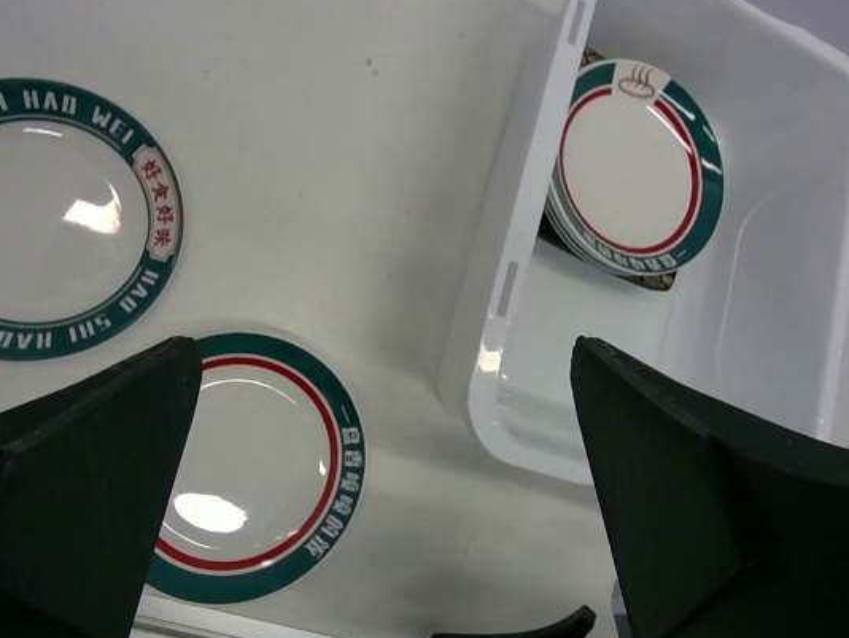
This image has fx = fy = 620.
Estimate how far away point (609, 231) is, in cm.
55.8
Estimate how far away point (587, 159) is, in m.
0.571
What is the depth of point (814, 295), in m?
0.528
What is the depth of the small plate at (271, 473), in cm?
44.6
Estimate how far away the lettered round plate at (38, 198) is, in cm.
44.2
